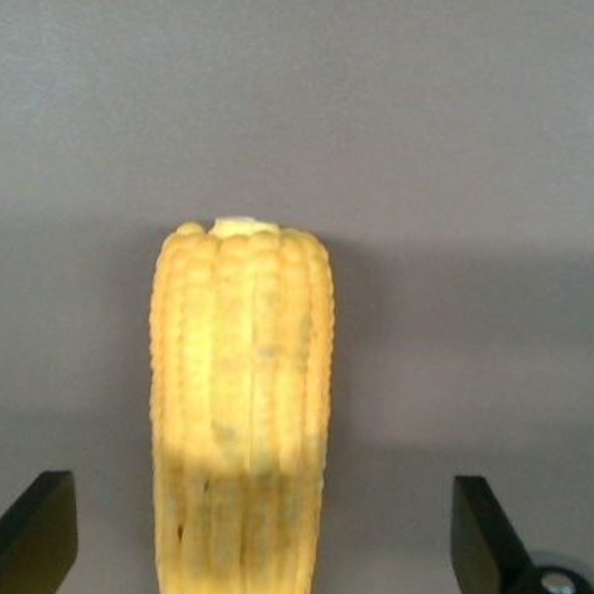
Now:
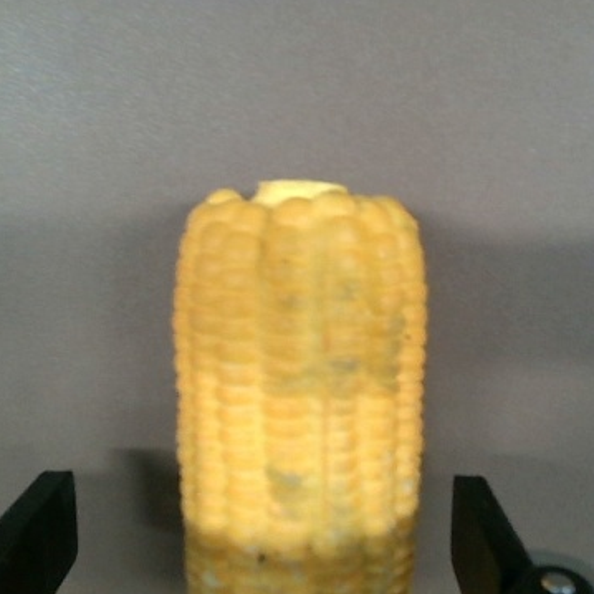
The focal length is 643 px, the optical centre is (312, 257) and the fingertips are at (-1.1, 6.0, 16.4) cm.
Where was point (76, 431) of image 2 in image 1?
[72, 395]
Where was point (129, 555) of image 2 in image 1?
[111, 486]
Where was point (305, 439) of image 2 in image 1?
[239, 403]
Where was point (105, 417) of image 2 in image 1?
[95, 386]
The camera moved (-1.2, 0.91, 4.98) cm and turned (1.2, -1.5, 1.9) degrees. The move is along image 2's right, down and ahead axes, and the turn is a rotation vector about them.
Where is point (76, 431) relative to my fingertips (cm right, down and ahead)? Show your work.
In image 1: (72, 395)
Lens distortion: small
With the camera's turn undone = (72, 395) rotated by (-1.2, 1.5, -1.9) degrees = (95, 415)
Parallax in x = 95 - 76 = 19 px
Pixels from centre = 95 - 312 = -217 px
Depth = (focal length × move right - pixels from centre × move ahead) / parallax = (643 × (-1.2) - (-217) × 4.98) / 19 = (-771.6 - (-1080.66)) / 19 = 309.06 / 19 = 16.3 cm
Right of the camera = (x - centre x) × depth / focal length = (76 - 312) × 16.3 / 643 = -6.0 cm
Down from the camera = (y - centre y) × depth / focal length = (431 - 257) × 16.3 / 643 = 4.4 cm
Offset = (right, down, depth) - fingertips = (-6.0, 4.4, 16.3) - (-1.1, 6.0, 16.4) = (-4.9, -1.6, -0.1) cm
Between the fingers? maybe
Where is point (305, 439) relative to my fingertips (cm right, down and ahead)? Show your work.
In image 1: (239, 403)
Lens distortion: small
With the camera's turn undone = (239, 403) rotated by (-1.2, 1.5, -1.9) degrees = (261, 419)
Parallax in x = 261 - 305 = -44 px
Pixels from centre = 261 - 312 = -51 px
Depth = (focal length × move right - pixels from centre × move ahead) / parallax = (643 × (-1.2) - (-51) × 4.98) / (-44) = (-771.6 - (-253.98)) / (-44) = -517.62 / (-44) = 11.8 cm
Right of the camera = (x - centre x) × depth / focal length = (305 - 312) × 11.8 / 643 = -0.1 cm
Down from the camera = (y - centre y) × depth / focal length = (439 - 257) × 11.8 / 643 = 3.3 cm
Offset = (right, down, depth) - fingertips = (-0.1, 3.3, 11.8) - (-1.1, 6.0, 16.4) = (1.0, -2.7, -4.6) cm
Between the fingers? no
